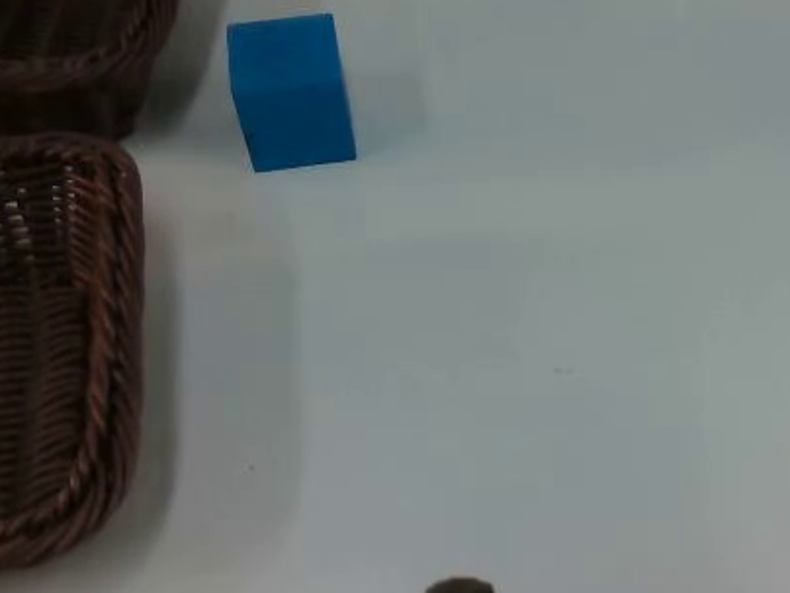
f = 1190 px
What's the end-to-end length of the small blue cube, in mm?

68

is the small blue cube thinner than 33 millimeters across

No

How far from the camera would you say the table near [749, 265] is, in mm?

521

